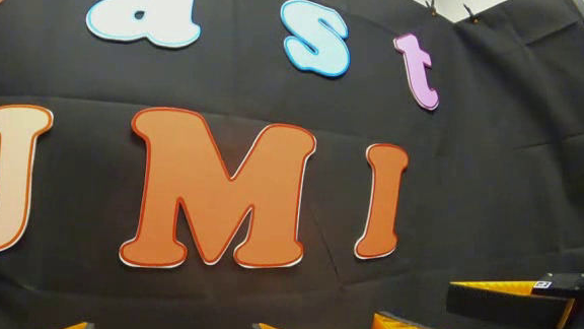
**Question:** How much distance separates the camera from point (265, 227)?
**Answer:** About 604 mm

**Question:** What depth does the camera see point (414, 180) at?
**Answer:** About 828 mm

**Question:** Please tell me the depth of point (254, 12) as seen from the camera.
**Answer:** About 666 mm

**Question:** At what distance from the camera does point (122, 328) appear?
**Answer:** About 487 mm

